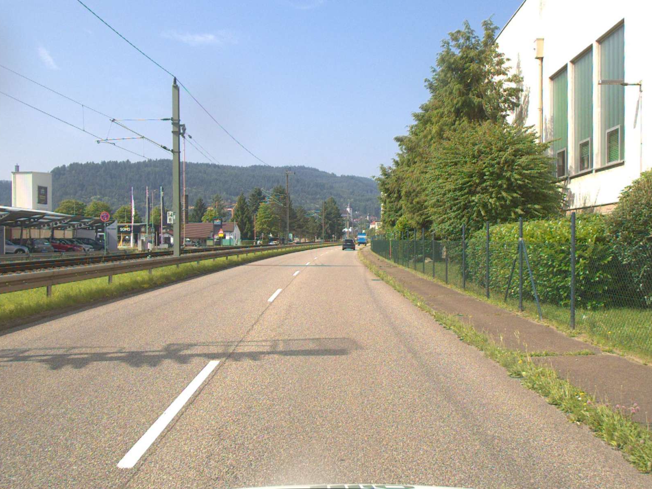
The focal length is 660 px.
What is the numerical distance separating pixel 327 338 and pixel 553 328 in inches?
147

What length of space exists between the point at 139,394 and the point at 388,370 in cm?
294

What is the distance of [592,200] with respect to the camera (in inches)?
842

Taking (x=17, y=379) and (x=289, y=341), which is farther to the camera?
(x=289, y=341)

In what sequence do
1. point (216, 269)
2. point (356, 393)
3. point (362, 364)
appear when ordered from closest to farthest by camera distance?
point (356, 393) → point (362, 364) → point (216, 269)

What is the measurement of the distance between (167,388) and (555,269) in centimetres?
895

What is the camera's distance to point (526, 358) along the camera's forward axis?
8.03 metres

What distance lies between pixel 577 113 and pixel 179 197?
21.4 metres

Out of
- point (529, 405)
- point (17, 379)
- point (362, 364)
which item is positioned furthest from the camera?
point (362, 364)

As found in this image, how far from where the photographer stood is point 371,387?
22.6 feet

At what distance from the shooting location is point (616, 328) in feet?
32.2

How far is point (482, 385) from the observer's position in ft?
23.2

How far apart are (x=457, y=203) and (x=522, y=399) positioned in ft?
46.8

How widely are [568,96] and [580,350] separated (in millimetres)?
16989

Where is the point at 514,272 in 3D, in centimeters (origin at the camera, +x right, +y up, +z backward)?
(436, -61, -1525)

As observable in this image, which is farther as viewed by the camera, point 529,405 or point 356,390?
point 356,390

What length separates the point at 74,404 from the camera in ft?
19.9

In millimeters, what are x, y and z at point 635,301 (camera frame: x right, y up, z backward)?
(6230, -1090, -13231)

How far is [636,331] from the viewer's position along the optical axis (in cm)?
933

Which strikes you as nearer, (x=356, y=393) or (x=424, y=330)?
(x=356, y=393)

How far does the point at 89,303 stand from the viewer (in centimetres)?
1440

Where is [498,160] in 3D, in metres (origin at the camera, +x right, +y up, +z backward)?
(5.18, 2.40, -19.67)

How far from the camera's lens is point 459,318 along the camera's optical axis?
11.8 metres
